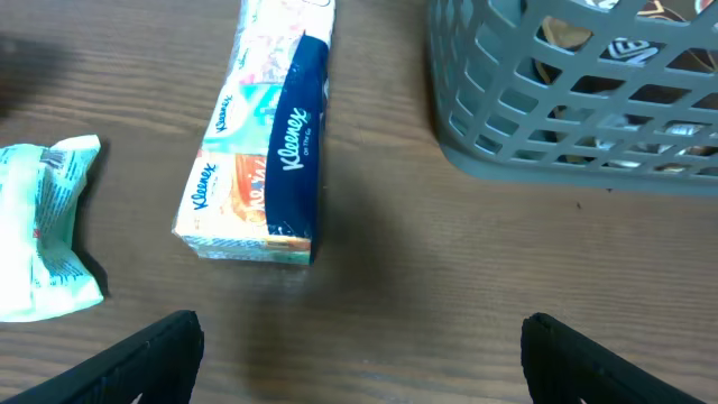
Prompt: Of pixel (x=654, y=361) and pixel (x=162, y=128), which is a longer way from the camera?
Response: pixel (x=162, y=128)

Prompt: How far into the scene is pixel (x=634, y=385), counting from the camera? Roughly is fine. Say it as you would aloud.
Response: six centimetres

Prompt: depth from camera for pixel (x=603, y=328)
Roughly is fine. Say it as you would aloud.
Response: twenty-five centimetres

